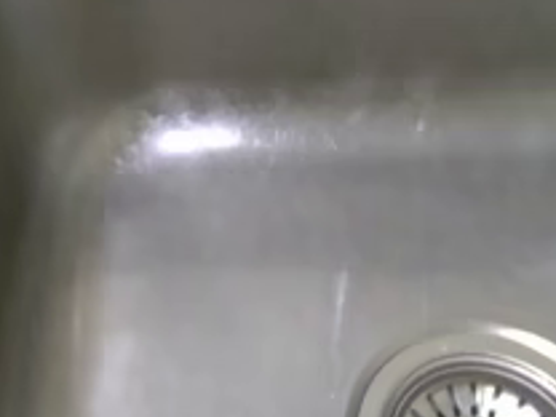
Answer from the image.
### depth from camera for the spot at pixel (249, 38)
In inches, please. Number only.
17

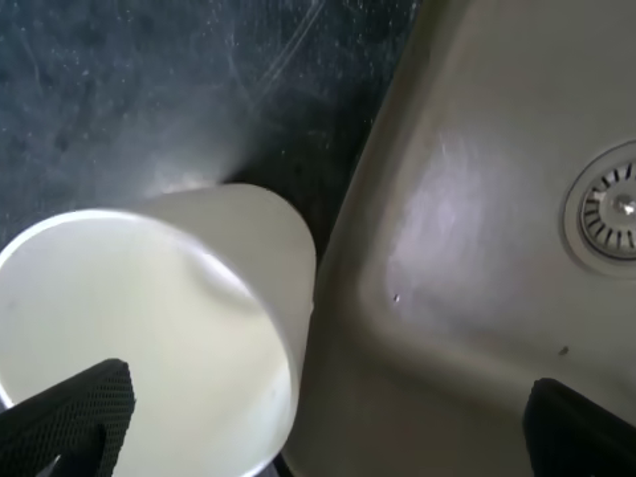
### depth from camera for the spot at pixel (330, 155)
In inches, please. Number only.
6

